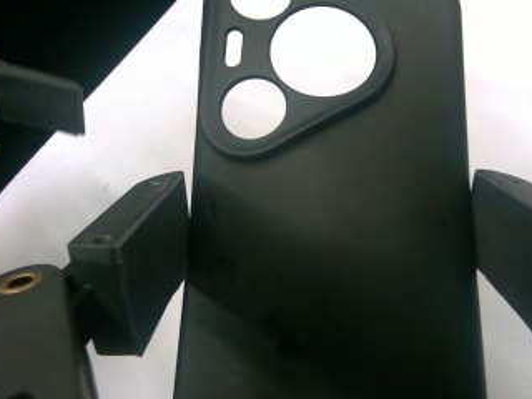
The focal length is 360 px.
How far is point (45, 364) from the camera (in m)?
0.05
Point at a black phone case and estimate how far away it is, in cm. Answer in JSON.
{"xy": [330, 310], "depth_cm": 8.4}
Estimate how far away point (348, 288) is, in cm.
8.5
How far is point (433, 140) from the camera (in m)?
0.09
